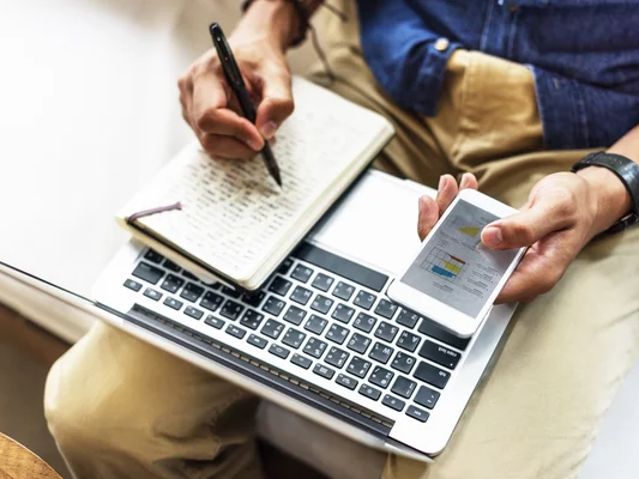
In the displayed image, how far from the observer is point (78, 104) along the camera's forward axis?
910 millimetres

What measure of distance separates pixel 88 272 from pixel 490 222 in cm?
44

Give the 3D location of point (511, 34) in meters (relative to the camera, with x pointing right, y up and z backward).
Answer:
(0.20, 0.22, -0.76)

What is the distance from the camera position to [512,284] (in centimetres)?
61

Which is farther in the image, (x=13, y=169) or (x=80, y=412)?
(x=13, y=169)

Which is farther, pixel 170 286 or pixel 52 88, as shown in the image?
pixel 52 88

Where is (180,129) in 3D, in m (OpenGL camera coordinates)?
(-0.18, 0.14, -0.94)

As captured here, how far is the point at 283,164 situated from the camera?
2.45ft

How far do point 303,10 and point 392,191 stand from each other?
29 centimetres

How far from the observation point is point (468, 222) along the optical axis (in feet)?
2.05

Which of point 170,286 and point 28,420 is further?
point 28,420

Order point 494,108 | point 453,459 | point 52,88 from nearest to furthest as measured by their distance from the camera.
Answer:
point 453,459 < point 494,108 < point 52,88

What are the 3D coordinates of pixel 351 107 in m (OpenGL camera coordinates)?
(0.04, 0.15, -0.79)

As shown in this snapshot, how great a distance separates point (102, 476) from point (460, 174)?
1.70ft

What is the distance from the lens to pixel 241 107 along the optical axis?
2.39 feet

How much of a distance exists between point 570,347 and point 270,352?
280 mm

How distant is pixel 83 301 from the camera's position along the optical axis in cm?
71

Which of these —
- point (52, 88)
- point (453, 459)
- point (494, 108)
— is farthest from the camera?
point (52, 88)

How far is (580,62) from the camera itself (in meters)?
0.74

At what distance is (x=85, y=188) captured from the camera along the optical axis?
861 millimetres

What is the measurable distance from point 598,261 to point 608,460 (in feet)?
0.65

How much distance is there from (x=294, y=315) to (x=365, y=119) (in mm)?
243

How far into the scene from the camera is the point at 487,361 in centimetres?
63
